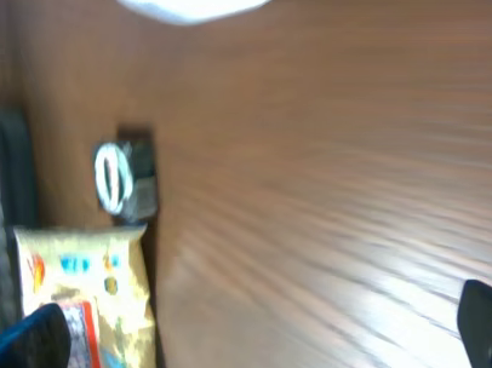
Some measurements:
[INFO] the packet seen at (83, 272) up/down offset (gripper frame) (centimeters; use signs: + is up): -13.6
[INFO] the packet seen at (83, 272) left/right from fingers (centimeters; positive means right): -14.3
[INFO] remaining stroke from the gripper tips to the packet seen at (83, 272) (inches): 7.7
